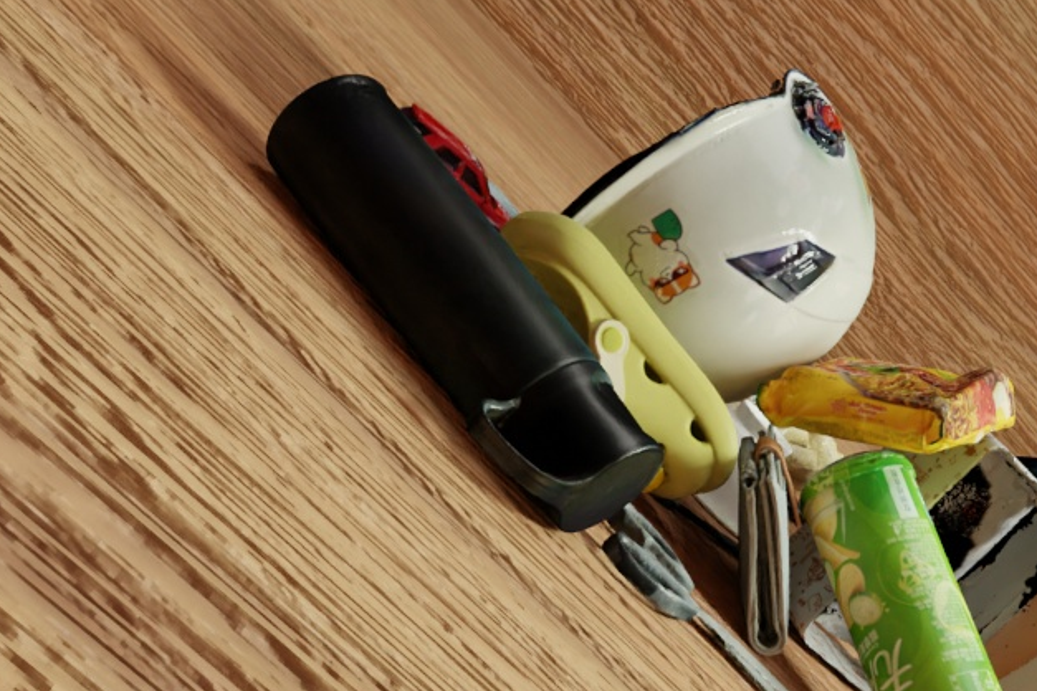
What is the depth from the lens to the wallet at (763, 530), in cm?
87.4
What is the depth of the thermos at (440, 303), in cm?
70.2
